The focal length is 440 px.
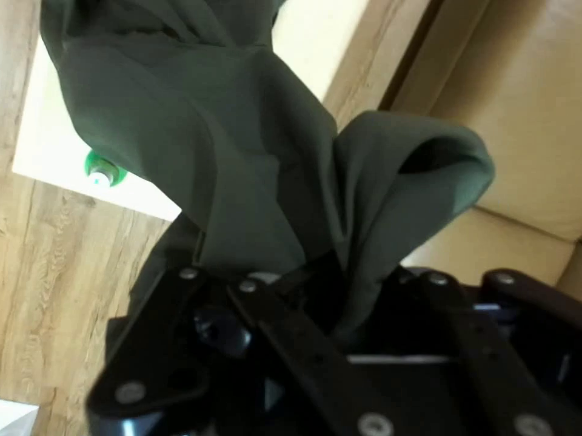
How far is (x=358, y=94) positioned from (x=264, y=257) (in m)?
1.255

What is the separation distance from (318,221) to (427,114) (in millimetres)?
1000

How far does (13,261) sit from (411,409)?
1588 mm

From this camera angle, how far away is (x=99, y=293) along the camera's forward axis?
148.8cm

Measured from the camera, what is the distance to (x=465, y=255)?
1.092 m

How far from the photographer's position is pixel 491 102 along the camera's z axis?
0.937 m

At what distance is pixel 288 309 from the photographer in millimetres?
109

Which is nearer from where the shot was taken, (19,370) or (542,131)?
(542,131)

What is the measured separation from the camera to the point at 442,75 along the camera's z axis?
105.6 cm

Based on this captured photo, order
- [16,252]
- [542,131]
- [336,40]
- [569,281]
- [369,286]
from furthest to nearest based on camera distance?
[16,252]
[569,281]
[542,131]
[336,40]
[369,286]

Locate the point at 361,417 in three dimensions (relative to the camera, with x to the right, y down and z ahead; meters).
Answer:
(0.011, 0.032, 0.071)

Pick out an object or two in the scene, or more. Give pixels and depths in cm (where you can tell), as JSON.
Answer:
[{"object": "garment", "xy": [240, 138]}, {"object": "table", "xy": [53, 145], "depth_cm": 80.3}, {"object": "green bottle", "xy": [105, 168]}]

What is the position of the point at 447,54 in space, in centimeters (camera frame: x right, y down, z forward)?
(36.4, -38.3, 106.0)

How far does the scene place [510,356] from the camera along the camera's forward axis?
0.090 m

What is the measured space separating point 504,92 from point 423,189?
0.909 metres

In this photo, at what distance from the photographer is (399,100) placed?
3.976 feet

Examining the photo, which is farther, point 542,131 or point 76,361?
point 76,361

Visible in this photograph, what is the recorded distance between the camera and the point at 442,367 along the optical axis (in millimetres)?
95
